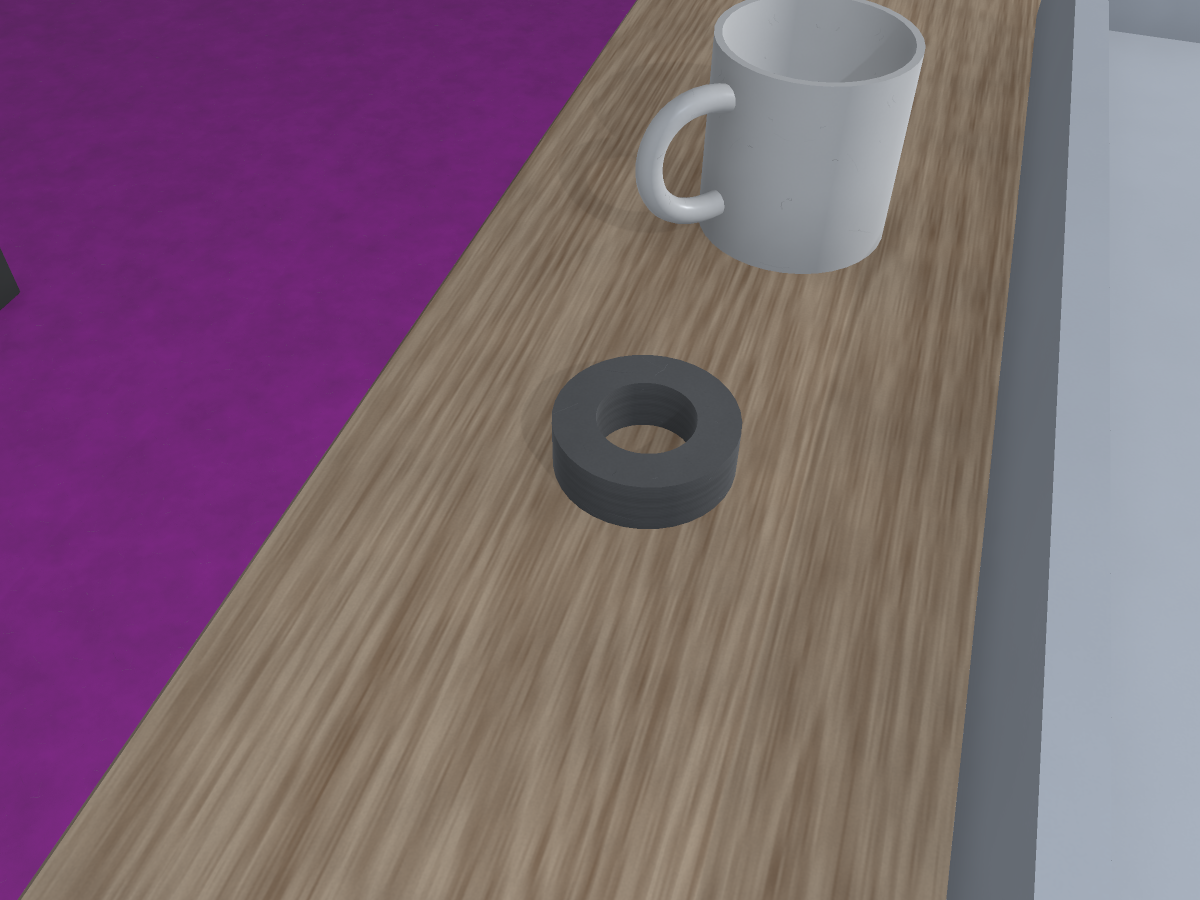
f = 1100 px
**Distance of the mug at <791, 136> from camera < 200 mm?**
No

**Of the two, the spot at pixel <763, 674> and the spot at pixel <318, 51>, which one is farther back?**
spot at pixel <318, 51>

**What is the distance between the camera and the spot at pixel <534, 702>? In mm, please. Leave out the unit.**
294

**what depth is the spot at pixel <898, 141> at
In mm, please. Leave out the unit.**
405

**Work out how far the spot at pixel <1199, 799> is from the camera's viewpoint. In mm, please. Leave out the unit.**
274

